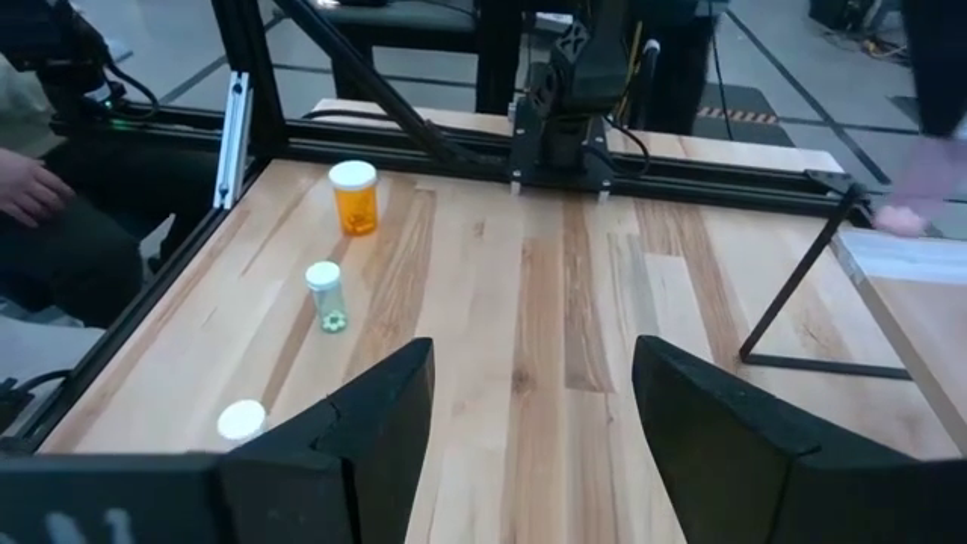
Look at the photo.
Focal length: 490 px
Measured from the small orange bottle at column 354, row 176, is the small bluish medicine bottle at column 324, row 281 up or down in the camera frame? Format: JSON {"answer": "down"}
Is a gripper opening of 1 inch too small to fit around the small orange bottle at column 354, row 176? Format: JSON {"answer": true}
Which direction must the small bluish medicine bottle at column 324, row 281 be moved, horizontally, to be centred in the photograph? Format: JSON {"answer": "right"}
